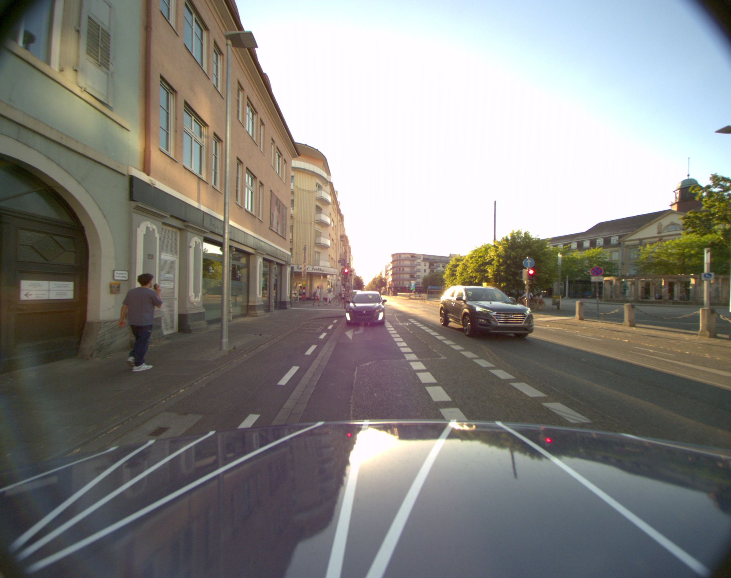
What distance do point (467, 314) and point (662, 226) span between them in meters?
101

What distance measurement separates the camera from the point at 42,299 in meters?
4.41

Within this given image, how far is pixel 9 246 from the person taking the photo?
397 cm

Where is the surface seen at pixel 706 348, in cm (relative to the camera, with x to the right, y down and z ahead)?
(1061, 176, 802)

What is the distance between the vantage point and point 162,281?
22.5 ft

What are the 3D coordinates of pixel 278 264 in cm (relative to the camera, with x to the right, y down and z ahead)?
(-557, -171, 1611)

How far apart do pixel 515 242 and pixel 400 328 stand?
18637 millimetres

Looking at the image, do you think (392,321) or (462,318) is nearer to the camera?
(462,318)

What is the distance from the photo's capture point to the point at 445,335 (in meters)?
9.16

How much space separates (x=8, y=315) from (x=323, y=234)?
33.9 meters

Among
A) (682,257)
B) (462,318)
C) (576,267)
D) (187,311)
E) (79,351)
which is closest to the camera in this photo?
(79,351)

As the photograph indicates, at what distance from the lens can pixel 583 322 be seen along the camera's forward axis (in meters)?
14.2

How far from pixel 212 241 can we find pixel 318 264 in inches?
1006

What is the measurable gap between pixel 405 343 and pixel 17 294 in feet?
25.8

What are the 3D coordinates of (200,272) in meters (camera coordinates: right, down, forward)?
(-5.27, -0.61, 8.12)

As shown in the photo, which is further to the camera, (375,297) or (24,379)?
(375,297)

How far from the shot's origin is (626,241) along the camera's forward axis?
76.6 metres

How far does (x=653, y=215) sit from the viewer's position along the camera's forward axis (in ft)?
253

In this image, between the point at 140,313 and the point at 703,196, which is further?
the point at 703,196

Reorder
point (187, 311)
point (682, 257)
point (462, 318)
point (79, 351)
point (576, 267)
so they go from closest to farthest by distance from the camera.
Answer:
point (79, 351), point (187, 311), point (462, 318), point (682, 257), point (576, 267)

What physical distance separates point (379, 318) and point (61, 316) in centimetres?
914

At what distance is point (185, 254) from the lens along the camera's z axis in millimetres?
7432

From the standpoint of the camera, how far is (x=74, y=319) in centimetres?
490
